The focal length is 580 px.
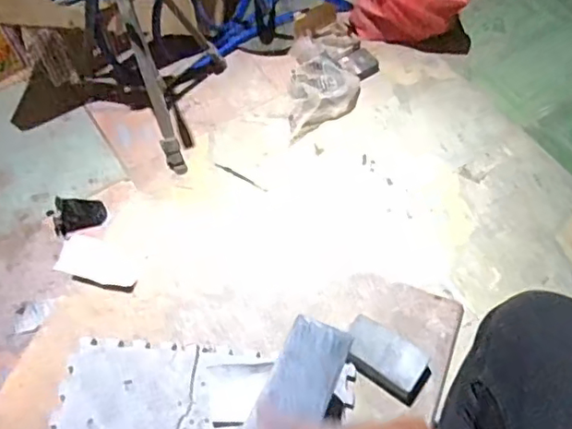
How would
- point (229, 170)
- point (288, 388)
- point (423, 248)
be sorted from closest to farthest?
point (288, 388) < point (423, 248) < point (229, 170)

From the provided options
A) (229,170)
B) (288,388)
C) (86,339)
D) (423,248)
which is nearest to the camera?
(288,388)

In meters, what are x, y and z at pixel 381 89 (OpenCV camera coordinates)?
(0.230, -0.297, 1.361)

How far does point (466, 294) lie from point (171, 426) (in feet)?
2.227

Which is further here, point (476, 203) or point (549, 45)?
point (549, 45)

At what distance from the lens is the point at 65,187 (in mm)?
1266

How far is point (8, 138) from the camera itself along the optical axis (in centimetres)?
135.9

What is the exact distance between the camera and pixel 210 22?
1.394 meters

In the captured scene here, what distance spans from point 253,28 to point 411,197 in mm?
637

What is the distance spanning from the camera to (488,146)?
4.204 feet

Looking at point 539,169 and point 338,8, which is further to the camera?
point 338,8

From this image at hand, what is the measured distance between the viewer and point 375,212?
1.191 metres

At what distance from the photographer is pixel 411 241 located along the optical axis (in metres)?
1.166

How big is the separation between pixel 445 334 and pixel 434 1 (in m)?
0.878

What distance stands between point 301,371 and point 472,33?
1.278 meters

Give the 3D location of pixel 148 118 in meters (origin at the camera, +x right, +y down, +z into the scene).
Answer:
(-0.301, -0.214, 1.329)

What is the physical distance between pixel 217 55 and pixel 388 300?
2.904ft

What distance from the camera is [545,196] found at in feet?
3.891

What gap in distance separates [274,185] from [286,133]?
0.128m

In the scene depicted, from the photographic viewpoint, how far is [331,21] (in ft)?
4.667

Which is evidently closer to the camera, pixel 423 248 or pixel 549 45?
pixel 423 248

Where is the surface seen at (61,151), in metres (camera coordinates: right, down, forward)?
(-0.485, -0.137, 1.329)

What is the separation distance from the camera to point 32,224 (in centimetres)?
123.9
